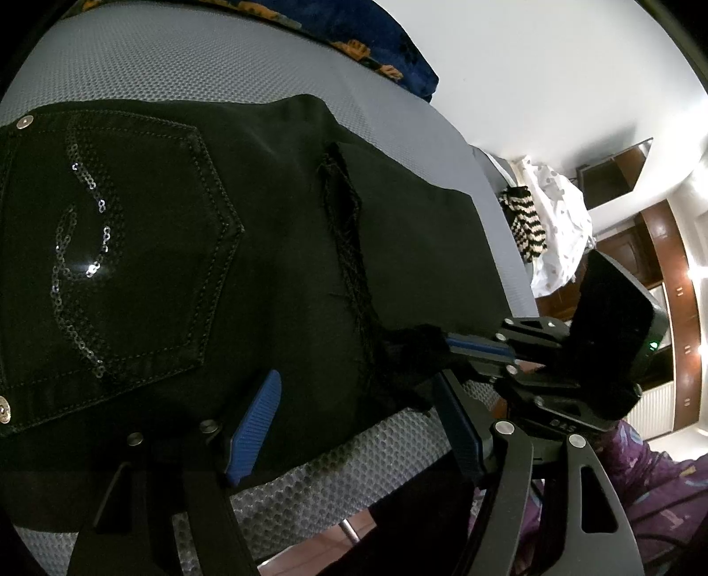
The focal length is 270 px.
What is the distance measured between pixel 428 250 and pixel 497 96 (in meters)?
0.737

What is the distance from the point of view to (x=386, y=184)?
0.215 metres

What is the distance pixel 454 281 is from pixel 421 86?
1.645ft

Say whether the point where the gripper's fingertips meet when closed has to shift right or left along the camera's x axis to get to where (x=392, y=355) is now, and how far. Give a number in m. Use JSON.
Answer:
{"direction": "right", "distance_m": 0.023}

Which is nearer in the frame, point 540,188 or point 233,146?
point 233,146

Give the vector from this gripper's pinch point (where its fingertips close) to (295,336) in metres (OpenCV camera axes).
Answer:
(-0.029, -0.016, 0.001)

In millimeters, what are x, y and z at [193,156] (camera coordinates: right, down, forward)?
(-76, -67, 99)

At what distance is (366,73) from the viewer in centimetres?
35.8

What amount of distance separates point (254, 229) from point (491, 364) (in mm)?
159

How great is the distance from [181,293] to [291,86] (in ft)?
0.815

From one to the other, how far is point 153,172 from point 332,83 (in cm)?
29.2

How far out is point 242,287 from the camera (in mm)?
116

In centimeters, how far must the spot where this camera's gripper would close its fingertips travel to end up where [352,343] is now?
2.5

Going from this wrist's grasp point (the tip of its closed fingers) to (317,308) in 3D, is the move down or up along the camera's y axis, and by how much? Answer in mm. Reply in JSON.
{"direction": "up", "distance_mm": 29}

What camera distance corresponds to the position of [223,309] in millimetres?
108

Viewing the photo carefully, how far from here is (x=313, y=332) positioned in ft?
0.457

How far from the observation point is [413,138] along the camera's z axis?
0.362 meters

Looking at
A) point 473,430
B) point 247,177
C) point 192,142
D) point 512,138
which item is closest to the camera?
point 473,430

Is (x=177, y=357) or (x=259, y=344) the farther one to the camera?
(x=259, y=344)

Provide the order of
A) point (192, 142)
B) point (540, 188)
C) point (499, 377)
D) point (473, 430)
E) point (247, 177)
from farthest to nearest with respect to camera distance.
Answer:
point (540, 188), point (499, 377), point (247, 177), point (192, 142), point (473, 430)

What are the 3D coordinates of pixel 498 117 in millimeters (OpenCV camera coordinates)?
(462, -583, 645)

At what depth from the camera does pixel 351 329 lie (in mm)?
156

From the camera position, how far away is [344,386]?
142mm

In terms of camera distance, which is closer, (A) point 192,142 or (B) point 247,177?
(A) point 192,142

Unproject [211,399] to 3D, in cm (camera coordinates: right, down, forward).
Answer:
(-5.9, 4.2, 9.5)

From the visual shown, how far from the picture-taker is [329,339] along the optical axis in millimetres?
144

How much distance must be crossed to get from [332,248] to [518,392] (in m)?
0.142
